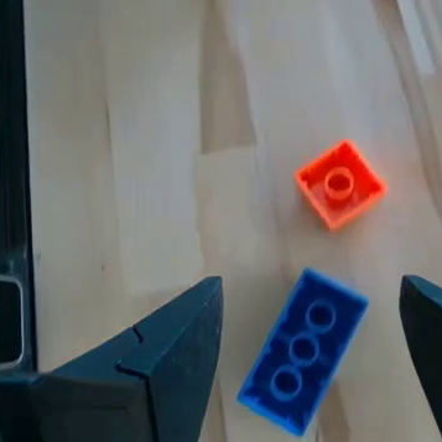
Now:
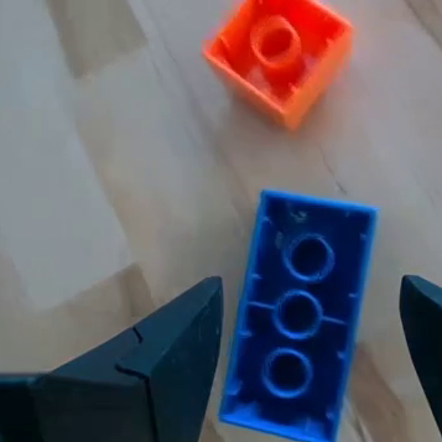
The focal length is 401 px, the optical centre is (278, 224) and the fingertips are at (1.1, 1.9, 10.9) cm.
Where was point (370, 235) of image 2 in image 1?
[360, 316]
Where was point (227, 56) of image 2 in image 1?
[307, 181]
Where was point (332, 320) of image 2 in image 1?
[323, 358]
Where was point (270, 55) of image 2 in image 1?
[333, 189]
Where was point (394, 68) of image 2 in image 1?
[406, 217]
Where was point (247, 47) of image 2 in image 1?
[320, 180]
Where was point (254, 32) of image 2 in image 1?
[328, 173]
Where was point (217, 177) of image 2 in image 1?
[276, 248]
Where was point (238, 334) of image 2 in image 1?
[263, 351]
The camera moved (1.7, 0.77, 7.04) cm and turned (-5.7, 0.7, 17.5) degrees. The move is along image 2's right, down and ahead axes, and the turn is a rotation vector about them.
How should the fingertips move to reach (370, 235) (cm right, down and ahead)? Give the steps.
Same point in image 1: (360, 316)
Lens distortion: small
Corrected for the turn = (360, 316) rotated by (5.7, -0.7, -17.5) degrees = (371, 248)
Shift in y = 248 - 235 = 13 px
Pixels from centre = 248 - 224 = 24 px
Depth = (focal length × move down - pixels from centre × move ahead) / shift = (401 × 0.77 - 24 × 7.04) / 13 = (308.77 - 168.96) / 13 = 139.81 / 13 = 10.8 cm
Right of the camera = (x - centre x) × depth / focal length = (370 - 278) × 10.8 / 401 = 2.5 cm
Down from the camera = (y - centre y) × depth / focal length = (235 - 224) × 10.8 / 401 = 0.3 cm
Offset = (right, down, depth) - fingertips = (2.5, 0.3, 10.8) - (1.1, 1.9, 10.9) = (1.4, -1.6, -0.1) cm
If I closed now, would that point be between the fingertips? maybe
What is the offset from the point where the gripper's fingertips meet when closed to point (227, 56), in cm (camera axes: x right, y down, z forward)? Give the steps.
Same point in image 1: (307, 181)
Lens distortion: small
Corrected for the turn = (307, 181) rotated by (5.7, -0.7, -17.5) degrees = (282, 135)
Shift in y = 135 - 56 = 79 px
Pixels from centre = 135 - 224 = -89 px
Depth = (focal length × move down - pixels from centre × move ahead) / shift = (401 × 0.77 - (-89) × 7.04) / 79 = (308.77 - (-626.56)) / 79 = 935.33 / 79 = 11.8 cm
Right of the camera = (x - centre x) × depth / focal length = (227 - 278) × 11.8 / 401 = -1.5 cm
Down from the camera = (y - centre y) × depth / focal length = (56 - 224) × 11.8 / 401 = -4.9 cm
Offset = (right, down, depth) - fingertips = (-1.5, -4.9, 11.8) - (1.1, 1.9, 10.9) = (-2.6, -6.8, 0.9) cm
If I closed now, would that point be between the fingertips? no
